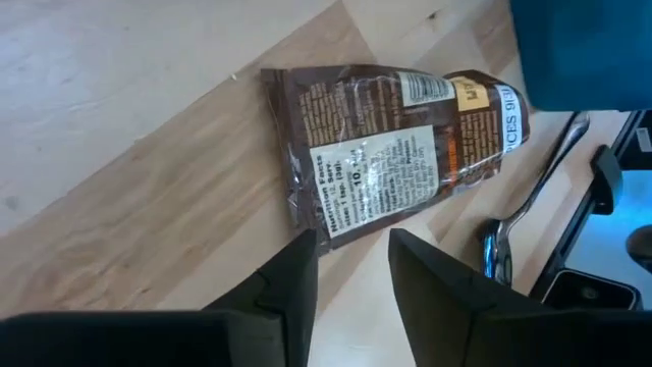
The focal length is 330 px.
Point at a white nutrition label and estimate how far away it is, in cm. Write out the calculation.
Position in the image: (377, 176)
Opposite edges: (370, 136), (386, 215)
Size in pixels = sqrt((386 - 370)**2 + (215 - 136)**2) = 81 px
Actual size ~ 4.0 cm
Distance = focal length * actual size / size in pixels = 330 * 4.0 / 81 = 16.3 cm
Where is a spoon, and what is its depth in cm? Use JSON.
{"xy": [494, 229], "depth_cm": 20.2}
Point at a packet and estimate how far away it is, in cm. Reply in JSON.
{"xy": [397, 136], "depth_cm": 15.7}
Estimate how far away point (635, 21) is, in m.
0.165
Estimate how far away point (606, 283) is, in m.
0.213
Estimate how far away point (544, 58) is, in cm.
20.6
